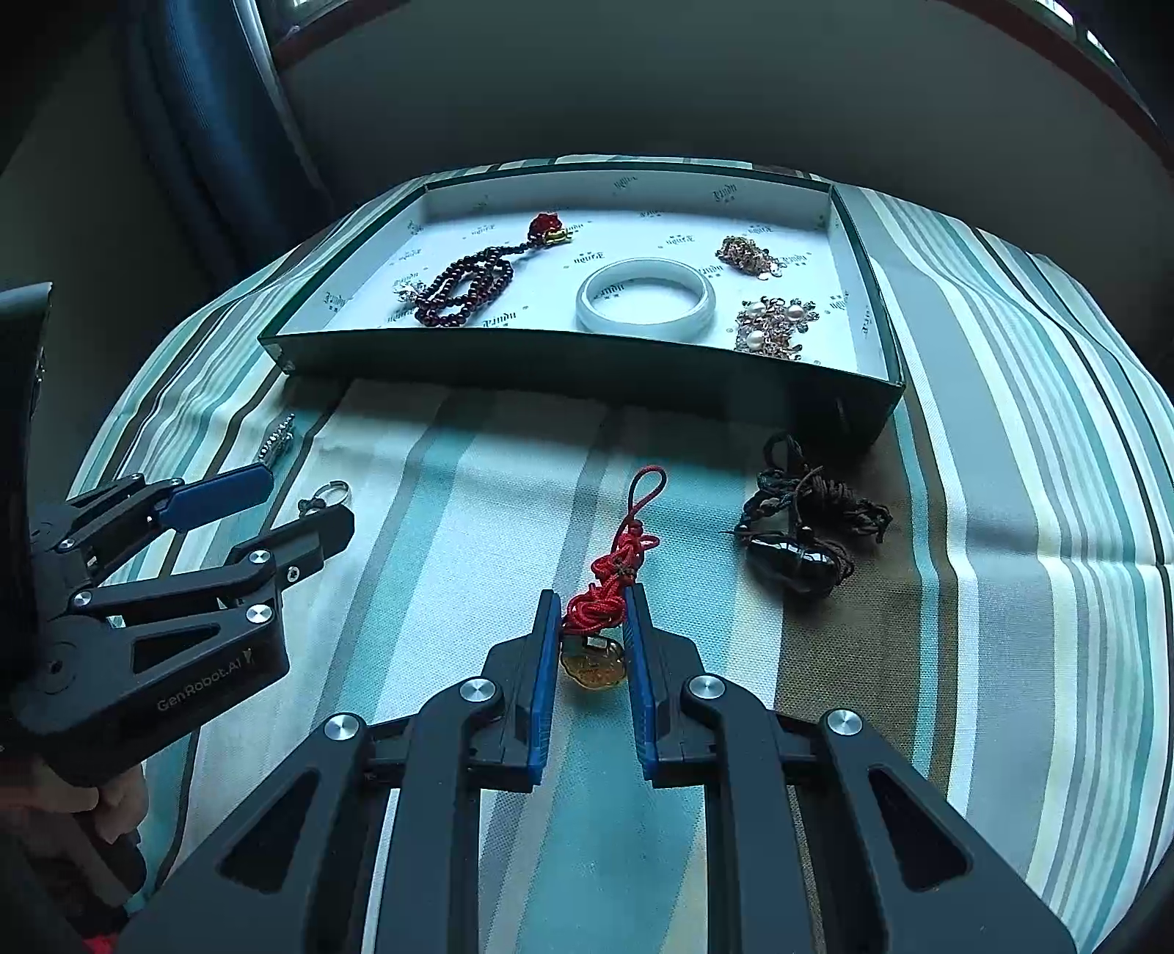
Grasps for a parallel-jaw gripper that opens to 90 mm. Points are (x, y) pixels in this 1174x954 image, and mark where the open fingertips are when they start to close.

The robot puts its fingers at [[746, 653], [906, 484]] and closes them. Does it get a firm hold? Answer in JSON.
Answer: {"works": true}

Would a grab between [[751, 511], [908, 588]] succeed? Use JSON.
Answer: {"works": false, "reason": "slips"}

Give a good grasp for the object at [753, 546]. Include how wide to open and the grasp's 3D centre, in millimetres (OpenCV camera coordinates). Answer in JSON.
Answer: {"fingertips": [[734, 470], [861, 605]], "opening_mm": 64, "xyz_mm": [65, 14, 137]}

